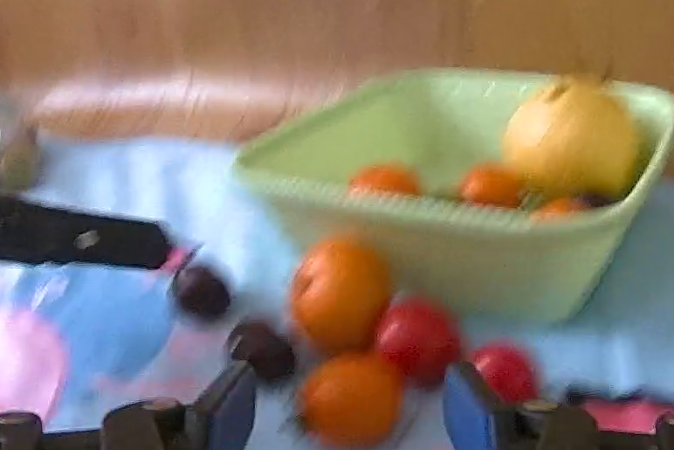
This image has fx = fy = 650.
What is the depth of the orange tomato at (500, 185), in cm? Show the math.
Real span ≈ 2.8 cm
Endpoints: (462, 181), (524, 188)
Apparent span = √((524 − 462)² + (188 − 181)²) = 62 px
Distance from the camera = focal length × real span ÷ apparent span = 650 × 2.8 ÷ 62 = 29.4 cm
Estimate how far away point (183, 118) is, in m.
0.511
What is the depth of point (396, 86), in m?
0.370
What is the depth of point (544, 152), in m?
0.279
